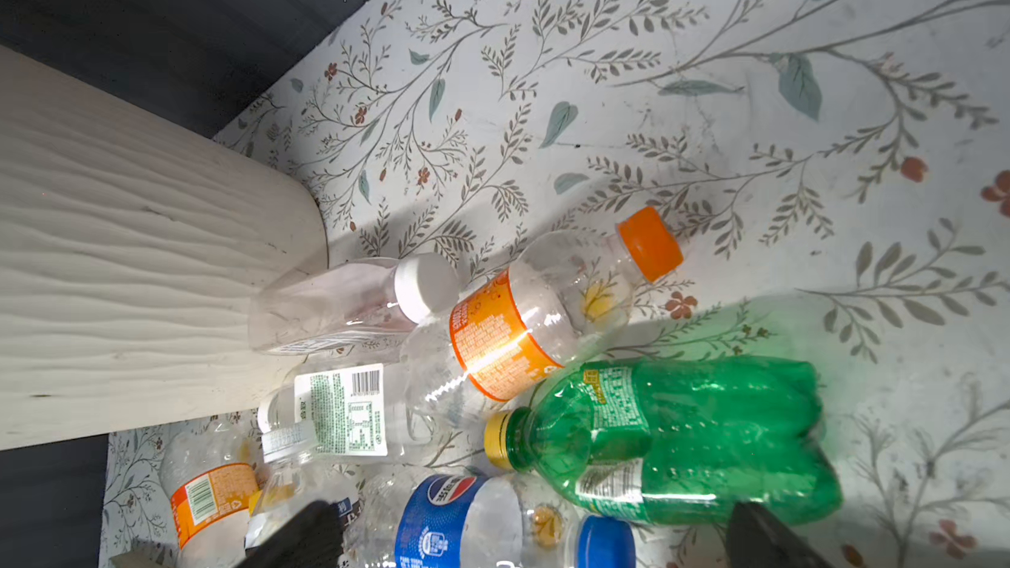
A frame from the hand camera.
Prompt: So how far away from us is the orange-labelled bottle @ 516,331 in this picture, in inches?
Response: 7.8 inches.

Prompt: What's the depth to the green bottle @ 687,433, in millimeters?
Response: 171 millimeters.

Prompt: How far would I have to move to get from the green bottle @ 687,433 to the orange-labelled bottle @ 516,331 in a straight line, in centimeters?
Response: 8.7 centimeters.

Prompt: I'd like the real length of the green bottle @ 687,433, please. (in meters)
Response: 0.144 meters.

